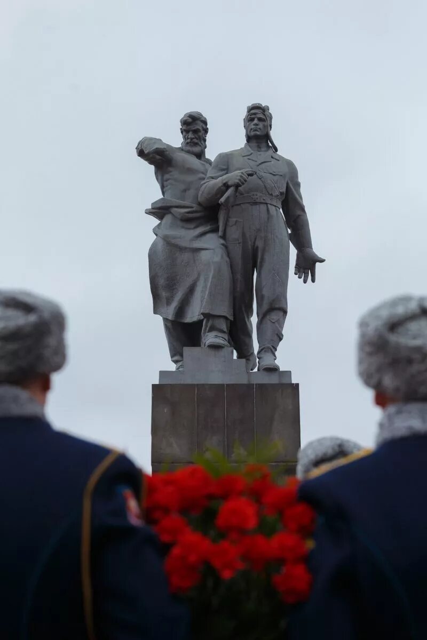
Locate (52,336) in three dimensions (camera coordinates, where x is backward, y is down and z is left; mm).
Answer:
(-2477, 39, 378)

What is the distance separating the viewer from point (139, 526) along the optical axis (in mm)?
2348

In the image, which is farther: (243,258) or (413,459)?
(243,258)

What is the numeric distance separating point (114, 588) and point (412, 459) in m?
0.74

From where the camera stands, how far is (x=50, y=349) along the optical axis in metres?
2.46

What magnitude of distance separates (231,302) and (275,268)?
1.46ft

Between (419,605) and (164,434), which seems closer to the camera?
(419,605)

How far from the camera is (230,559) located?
93.5 inches

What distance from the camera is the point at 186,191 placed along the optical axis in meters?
8.48

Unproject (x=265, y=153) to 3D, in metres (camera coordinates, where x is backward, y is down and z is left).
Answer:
(-8.41, -1.32, -0.41)

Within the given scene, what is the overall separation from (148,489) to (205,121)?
654 cm

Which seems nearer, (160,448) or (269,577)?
(269,577)

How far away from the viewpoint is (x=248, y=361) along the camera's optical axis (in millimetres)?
8328

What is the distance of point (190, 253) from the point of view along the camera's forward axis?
824 centimetres

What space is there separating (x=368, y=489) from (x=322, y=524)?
0.13 metres

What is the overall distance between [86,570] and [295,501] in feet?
1.74

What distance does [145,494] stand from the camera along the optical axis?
8.33 feet

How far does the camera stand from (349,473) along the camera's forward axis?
243cm

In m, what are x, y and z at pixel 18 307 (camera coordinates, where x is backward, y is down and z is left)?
(-2.53, -0.03, 0.47)

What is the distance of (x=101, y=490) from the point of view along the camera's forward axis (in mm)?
2361

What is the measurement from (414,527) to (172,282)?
6.03m
